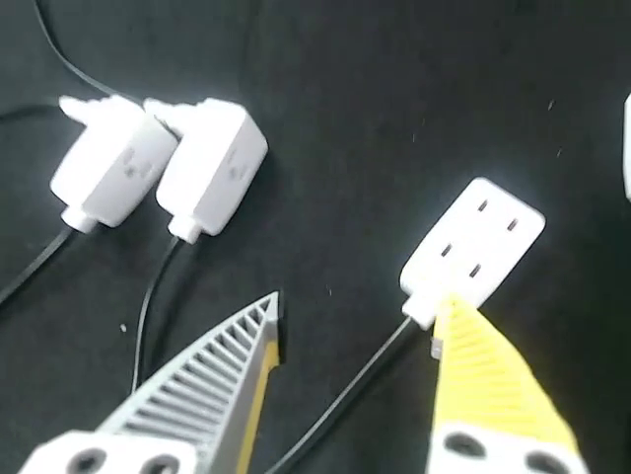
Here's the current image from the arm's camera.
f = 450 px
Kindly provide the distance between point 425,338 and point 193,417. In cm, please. About 10.9 centimetres apart.
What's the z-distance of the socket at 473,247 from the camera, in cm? 16.0 centimetres from the camera.
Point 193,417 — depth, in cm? Somewhere near 8.5 centimetres.
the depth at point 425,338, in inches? It's 6.7 inches away.
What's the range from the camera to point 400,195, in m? I'd say 0.190 metres.
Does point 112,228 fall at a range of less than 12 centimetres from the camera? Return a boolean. false
